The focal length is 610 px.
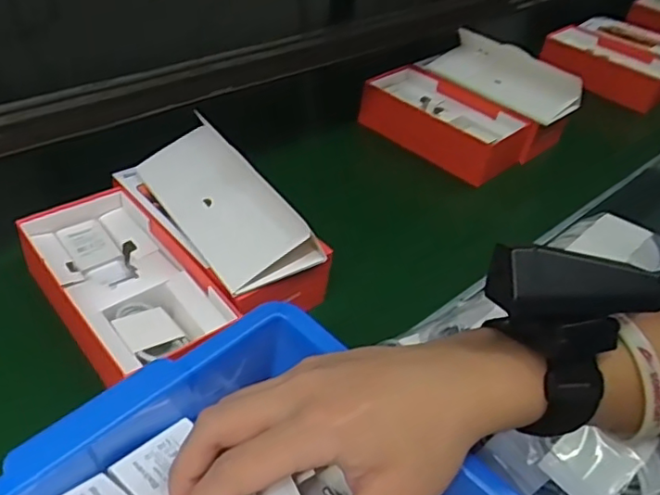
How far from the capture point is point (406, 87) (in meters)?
0.744

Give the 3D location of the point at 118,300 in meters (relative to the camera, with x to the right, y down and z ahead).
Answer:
(-0.149, 0.038, 0.423)

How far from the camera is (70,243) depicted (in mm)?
465

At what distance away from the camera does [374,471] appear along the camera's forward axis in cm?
25.1

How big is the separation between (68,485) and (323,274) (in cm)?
24.3

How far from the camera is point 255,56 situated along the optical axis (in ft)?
2.685

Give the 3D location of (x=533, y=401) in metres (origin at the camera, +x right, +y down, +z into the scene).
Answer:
(0.092, 0.070, 0.276)

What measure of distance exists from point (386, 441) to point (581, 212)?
462 millimetres

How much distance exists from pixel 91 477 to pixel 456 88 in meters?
0.591

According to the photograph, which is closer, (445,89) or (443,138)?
(443,138)

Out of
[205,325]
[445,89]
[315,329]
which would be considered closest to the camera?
[315,329]

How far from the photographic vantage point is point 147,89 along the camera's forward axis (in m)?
0.713

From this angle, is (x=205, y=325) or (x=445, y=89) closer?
(x=205, y=325)

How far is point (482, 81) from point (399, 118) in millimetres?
139

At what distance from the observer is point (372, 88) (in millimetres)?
699

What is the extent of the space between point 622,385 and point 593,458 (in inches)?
1.97

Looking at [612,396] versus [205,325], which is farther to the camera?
[205,325]

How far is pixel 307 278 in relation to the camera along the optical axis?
18.44 inches

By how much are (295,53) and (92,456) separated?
65.2 centimetres

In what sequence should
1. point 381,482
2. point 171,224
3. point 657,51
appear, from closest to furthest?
point 381,482, point 171,224, point 657,51

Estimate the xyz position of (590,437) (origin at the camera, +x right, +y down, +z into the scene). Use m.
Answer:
(0.134, 0.098, 0.316)

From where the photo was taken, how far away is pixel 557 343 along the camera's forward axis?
10.50 inches

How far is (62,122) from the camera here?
0.639 metres
